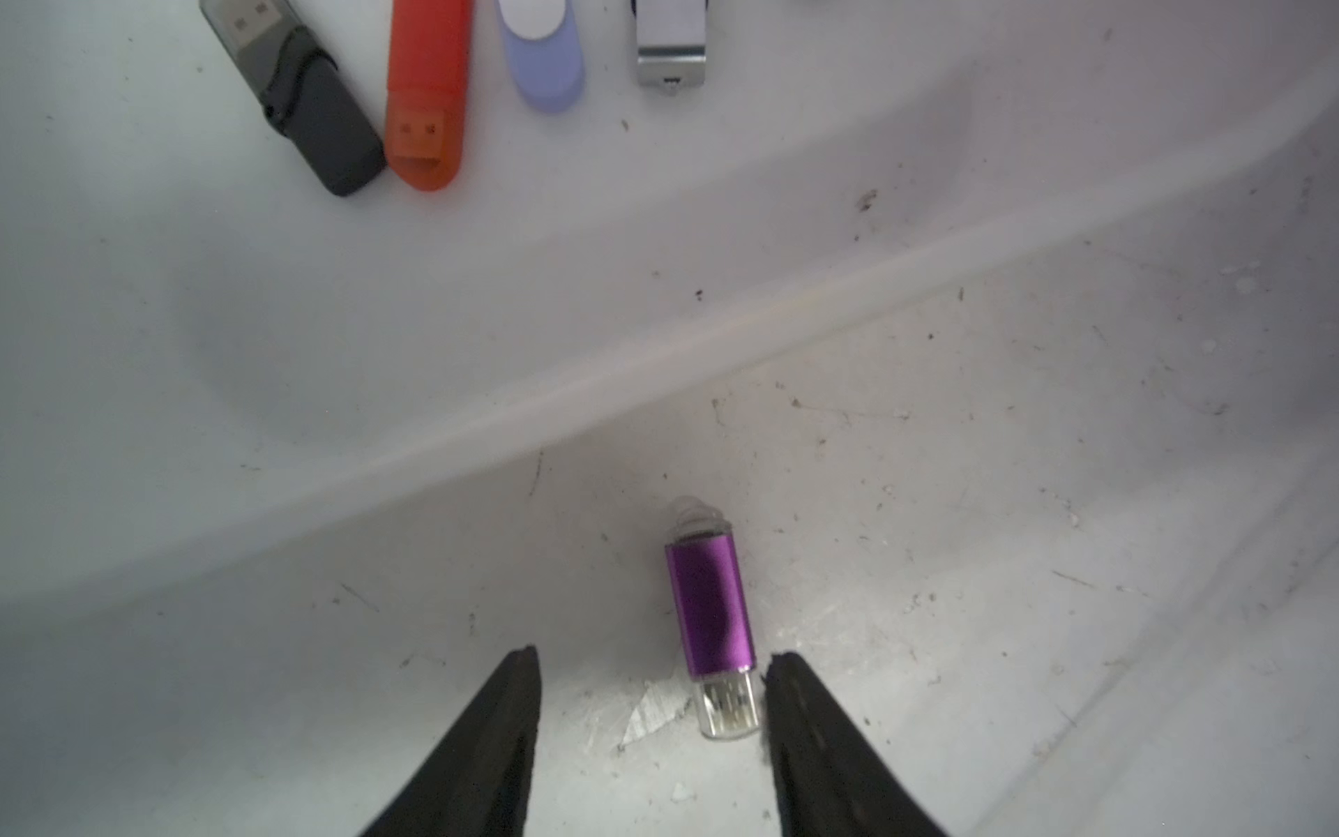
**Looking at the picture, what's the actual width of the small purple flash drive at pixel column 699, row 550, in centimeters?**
Approximately 1.7 cm.

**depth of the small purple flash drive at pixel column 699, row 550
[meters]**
0.116 m from the camera.

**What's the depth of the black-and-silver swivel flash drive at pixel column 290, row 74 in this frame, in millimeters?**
Around 113 mm.

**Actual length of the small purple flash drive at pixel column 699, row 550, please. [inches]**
My estimate is 2.4 in.

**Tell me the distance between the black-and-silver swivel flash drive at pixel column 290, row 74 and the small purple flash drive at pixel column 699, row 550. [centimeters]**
Best guess: 14.7 cm.

